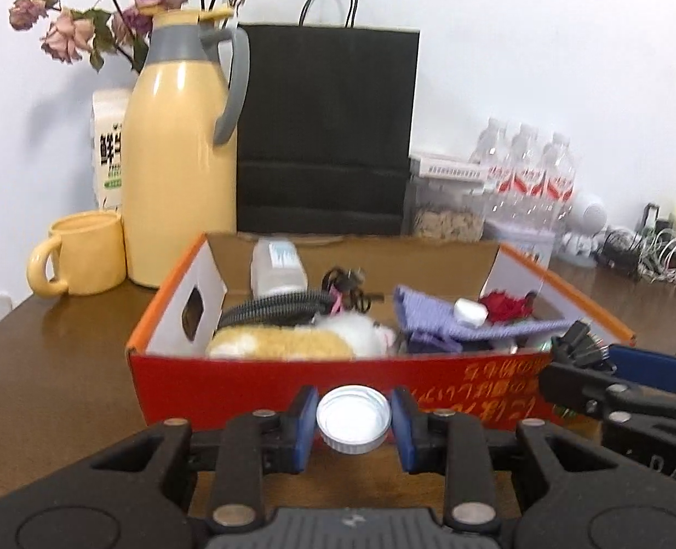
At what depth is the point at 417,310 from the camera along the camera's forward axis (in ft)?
0.94

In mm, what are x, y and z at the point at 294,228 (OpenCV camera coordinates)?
(-60, -65, 566)

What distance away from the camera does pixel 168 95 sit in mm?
371

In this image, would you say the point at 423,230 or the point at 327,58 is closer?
the point at 327,58

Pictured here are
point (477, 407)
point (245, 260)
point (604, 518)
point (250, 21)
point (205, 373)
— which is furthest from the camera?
point (250, 21)

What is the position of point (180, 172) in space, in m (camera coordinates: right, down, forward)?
(-0.164, -0.107, 0.395)

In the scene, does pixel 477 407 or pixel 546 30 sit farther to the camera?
pixel 546 30

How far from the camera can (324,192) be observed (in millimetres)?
553

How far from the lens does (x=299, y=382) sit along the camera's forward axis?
0.20m

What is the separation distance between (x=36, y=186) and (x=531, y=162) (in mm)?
917

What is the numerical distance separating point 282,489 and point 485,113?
2.104ft

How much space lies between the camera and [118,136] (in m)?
0.45

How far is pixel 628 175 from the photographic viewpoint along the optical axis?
660 mm

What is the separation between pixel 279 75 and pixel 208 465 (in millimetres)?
522

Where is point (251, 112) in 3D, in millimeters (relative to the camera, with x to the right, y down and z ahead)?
(-119, -221, 517)

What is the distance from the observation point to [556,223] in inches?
25.39

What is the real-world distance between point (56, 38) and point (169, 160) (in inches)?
9.44

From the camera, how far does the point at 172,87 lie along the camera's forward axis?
371 mm

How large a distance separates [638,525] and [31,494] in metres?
0.10

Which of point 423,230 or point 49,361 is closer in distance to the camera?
point 49,361

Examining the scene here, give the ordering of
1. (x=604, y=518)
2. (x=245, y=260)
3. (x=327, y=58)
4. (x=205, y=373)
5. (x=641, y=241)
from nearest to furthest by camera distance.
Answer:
1. (x=604, y=518)
2. (x=205, y=373)
3. (x=245, y=260)
4. (x=327, y=58)
5. (x=641, y=241)

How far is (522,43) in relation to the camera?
0.58 metres

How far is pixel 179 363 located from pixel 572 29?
2.628 ft
